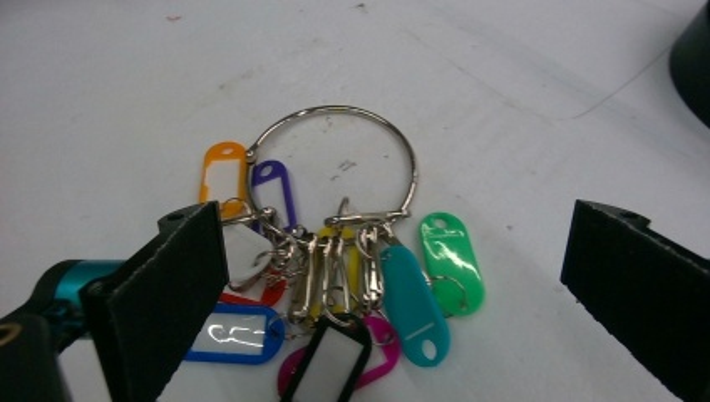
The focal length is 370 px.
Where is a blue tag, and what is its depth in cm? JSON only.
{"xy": [240, 339], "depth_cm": 14.0}
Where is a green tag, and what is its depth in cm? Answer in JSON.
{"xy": [449, 255], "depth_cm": 15.5}
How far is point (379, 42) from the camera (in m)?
0.24
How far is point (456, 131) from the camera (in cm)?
19.8
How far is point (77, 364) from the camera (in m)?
0.14
